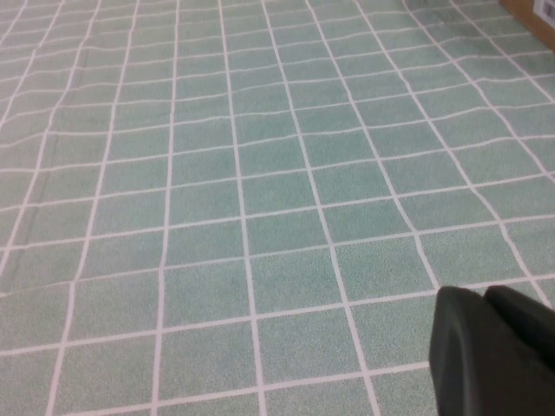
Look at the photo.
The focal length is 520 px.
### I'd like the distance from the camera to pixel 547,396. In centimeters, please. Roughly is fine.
7

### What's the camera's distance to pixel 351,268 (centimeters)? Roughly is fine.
25

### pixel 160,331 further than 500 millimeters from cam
no

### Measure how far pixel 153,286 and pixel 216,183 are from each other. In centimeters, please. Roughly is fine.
8

